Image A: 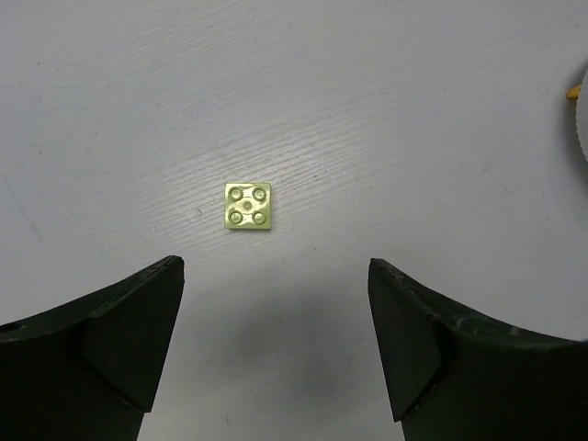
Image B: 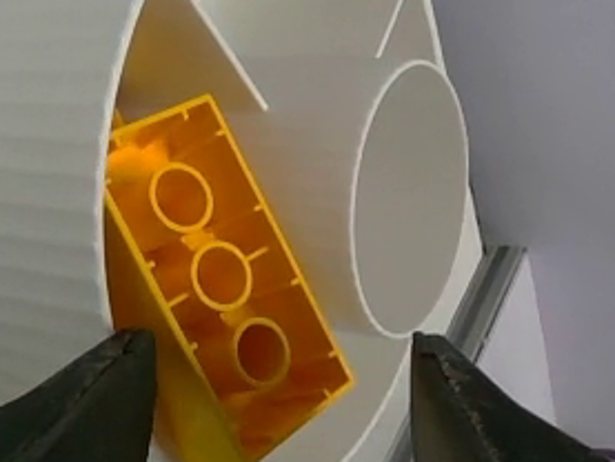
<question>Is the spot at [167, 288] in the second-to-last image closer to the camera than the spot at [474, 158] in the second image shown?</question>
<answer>Yes</answer>
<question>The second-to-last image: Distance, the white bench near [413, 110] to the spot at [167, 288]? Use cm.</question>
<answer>22.4 cm</answer>
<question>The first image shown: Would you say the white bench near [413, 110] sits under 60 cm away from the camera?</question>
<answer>Yes</answer>
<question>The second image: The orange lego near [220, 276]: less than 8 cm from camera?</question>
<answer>No</answer>
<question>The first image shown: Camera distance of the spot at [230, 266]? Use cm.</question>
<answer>26.4 cm</answer>
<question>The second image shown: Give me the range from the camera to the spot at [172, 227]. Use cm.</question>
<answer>15.6 cm</answer>
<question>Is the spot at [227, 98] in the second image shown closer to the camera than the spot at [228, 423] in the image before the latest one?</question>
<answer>Yes</answer>
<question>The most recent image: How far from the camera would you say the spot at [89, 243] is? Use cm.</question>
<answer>14.4 cm</answer>
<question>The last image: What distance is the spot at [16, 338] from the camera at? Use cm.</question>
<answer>16.2 cm</answer>
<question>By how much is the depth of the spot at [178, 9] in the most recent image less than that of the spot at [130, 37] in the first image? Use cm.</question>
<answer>10.6 cm</answer>
